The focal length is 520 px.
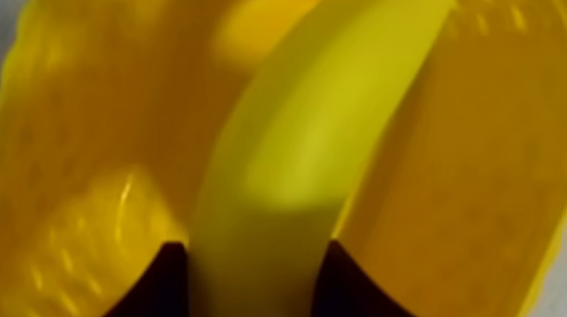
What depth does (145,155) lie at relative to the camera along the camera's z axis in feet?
0.837

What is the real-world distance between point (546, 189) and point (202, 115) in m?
0.164

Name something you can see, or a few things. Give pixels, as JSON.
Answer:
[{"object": "yellow basket", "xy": [8, 175]}, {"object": "banana", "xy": [328, 108]}]

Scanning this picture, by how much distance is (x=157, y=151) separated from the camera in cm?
25.6

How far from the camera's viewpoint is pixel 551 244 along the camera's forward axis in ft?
0.530

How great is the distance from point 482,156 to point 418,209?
4.6cm

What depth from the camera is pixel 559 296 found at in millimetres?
292

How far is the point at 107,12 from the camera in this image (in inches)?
7.73

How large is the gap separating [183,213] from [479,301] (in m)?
0.151

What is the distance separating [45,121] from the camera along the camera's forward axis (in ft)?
0.587

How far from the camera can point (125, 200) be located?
10.05 inches

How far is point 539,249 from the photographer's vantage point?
6.50 inches

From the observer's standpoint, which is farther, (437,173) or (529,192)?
(437,173)

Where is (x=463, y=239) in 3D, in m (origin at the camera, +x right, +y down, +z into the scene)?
(0.076, 0.033, 0.205)

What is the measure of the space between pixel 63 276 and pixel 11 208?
0.051m

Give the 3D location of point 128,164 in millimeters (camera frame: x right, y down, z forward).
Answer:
(-78, 3, 251)

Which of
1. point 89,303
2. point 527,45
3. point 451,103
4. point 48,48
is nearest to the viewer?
point 48,48

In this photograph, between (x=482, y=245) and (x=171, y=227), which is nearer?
(x=482, y=245)
